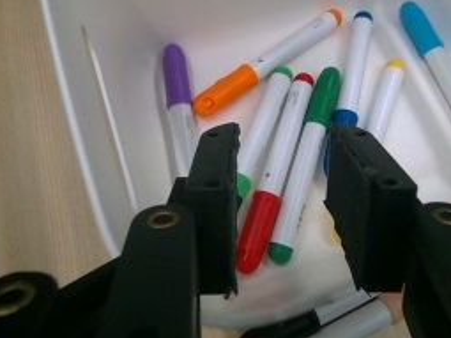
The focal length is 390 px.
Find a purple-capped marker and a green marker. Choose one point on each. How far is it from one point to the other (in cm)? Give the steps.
Purple-capped marker: pixel (174, 61), depth ≈ 25.7 cm
Green marker: pixel (322, 105), depth ≈ 25.5 cm
Difference across the image ≈ 10.3 cm
Depth difference = 25.7 - 25.5 = 0.2 cm
Total distance = √(difference across the image² + depth difference²) = √(10.3² + 0.2²) = 10.3 cm
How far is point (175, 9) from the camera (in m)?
0.24
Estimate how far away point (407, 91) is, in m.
0.28
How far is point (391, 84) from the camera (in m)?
0.28
